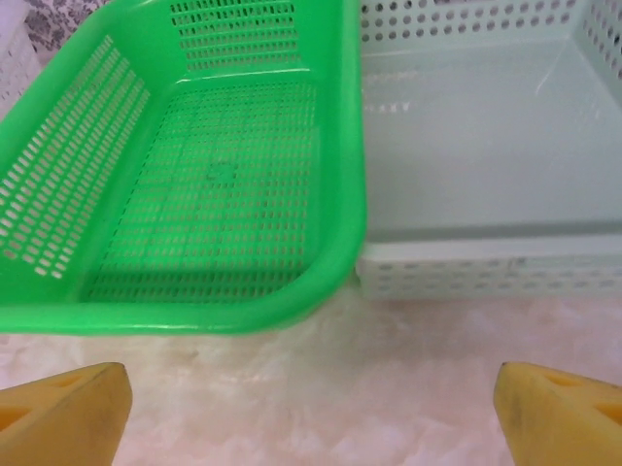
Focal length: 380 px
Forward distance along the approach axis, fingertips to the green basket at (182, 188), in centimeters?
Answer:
26.7 centimeters along the approach axis.
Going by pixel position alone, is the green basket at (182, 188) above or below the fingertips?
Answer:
In the picture, the green basket at (182, 188) is above the fingertips.
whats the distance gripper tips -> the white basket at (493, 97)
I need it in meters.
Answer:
0.371 meters from the fingertips.
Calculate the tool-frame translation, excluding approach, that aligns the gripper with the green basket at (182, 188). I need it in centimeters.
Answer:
It's 11.8 centimeters left and 4.0 centimeters down.
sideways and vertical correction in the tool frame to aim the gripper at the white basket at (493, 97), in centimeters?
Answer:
It's 17.9 centimeters right and 3.4 centimeters up.
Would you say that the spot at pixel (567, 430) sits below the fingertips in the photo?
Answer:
Yes.
